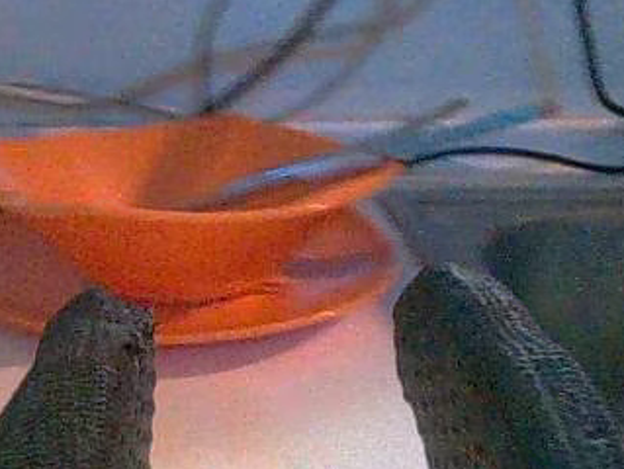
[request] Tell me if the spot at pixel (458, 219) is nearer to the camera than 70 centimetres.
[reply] yes
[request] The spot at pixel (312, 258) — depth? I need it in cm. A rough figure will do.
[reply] approx. 43 centimetres
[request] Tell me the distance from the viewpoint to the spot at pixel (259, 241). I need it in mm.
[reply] approx. 329 millimetres
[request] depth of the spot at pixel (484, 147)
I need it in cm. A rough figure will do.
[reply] approx. 61 centimetres
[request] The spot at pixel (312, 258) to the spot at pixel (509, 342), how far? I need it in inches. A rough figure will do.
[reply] approx. 14 inches
